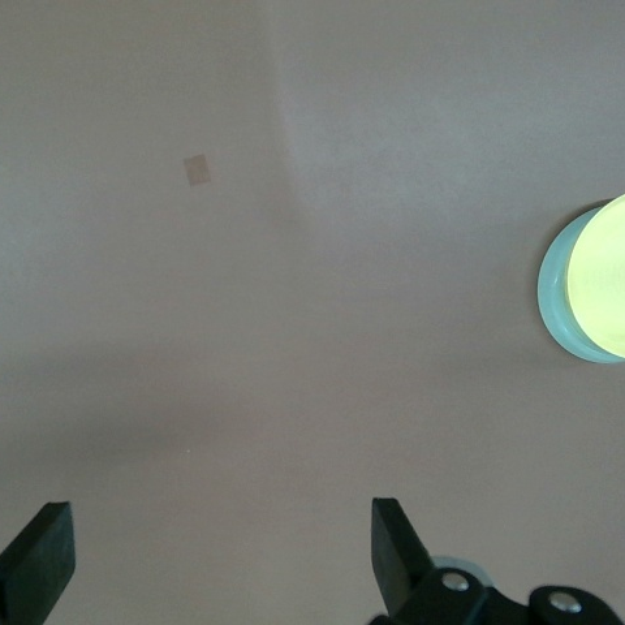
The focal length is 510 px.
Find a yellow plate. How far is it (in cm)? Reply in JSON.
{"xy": [619, 266], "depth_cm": 54.9}
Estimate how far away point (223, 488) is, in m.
0.600
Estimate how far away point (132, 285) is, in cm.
56.4
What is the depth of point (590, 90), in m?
0.539
